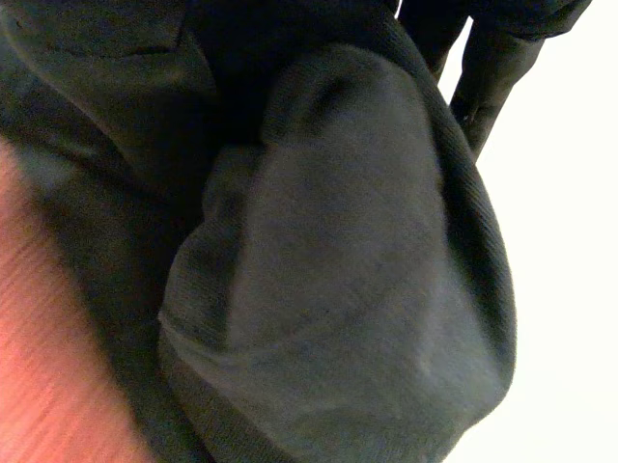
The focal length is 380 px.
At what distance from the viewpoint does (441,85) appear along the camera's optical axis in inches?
19.07

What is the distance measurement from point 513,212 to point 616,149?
149 millimetres

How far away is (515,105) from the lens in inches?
18.91

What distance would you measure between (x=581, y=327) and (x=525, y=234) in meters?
0.140

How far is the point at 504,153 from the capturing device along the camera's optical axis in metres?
0.482

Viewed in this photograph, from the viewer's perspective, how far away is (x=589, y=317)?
1.585 feet

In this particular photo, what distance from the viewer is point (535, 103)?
0.478m

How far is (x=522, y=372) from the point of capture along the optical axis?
0.490 meters

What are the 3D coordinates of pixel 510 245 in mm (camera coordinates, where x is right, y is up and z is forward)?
(263, -22, 486)

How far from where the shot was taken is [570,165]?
47.8cm

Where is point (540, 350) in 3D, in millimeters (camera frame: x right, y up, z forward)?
(304, -159, 488)

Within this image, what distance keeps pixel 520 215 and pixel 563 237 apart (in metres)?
0.061

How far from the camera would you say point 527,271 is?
48.6 cm

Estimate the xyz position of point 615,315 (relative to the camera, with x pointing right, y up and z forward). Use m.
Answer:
(0.396, -0.112, 0.481)

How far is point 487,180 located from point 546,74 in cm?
15.2

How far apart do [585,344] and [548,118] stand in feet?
0.967

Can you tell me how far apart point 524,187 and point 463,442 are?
13.49 inches

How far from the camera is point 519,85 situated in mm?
479
